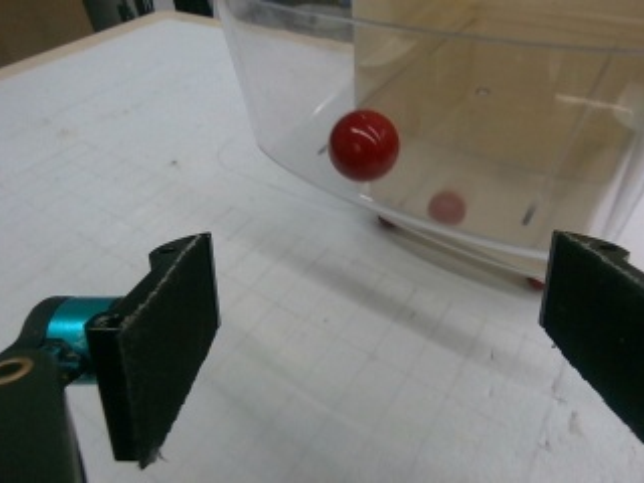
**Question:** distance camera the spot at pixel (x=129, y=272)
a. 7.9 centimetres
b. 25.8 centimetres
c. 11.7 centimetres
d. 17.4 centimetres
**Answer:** b. 25.8 centimetres

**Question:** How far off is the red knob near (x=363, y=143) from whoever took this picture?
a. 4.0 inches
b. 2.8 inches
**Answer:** a. 4.0 inches

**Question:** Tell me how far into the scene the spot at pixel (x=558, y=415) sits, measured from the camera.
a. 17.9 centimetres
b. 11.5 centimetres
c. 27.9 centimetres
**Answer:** a. 17.9 centimetres

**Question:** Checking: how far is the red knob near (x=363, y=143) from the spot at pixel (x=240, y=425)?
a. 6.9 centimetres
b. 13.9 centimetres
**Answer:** b. 13.9 centimetres

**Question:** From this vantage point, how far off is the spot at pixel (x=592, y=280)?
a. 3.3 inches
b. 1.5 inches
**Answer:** a. 3.3 inches

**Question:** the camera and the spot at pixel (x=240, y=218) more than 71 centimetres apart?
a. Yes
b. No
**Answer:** b. No

